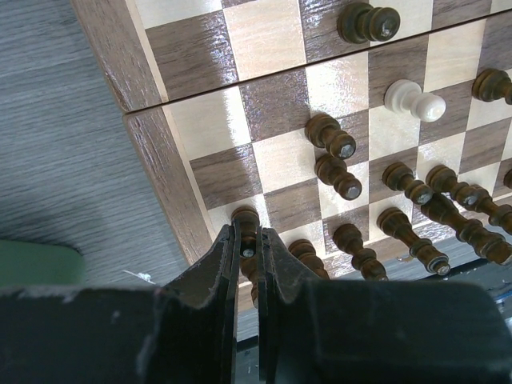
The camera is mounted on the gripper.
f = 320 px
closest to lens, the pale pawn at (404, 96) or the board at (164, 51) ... board
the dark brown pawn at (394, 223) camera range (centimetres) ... 18.7
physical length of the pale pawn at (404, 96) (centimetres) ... 2.9
